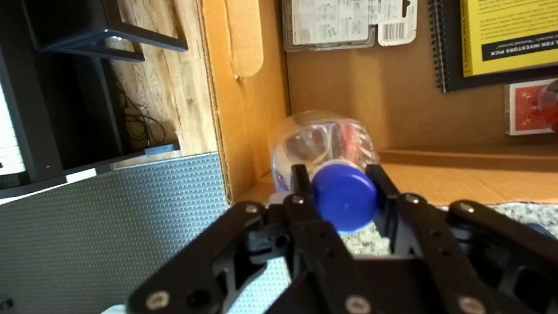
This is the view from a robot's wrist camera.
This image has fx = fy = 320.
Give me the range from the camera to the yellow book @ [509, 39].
around 0.371 m
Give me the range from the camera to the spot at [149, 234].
around 1.636 m
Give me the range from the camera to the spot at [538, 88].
around 0.393 m
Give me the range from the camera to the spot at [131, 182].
around 1.602 m
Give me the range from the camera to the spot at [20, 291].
around 1.952 m
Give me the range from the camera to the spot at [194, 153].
around 1.509 m
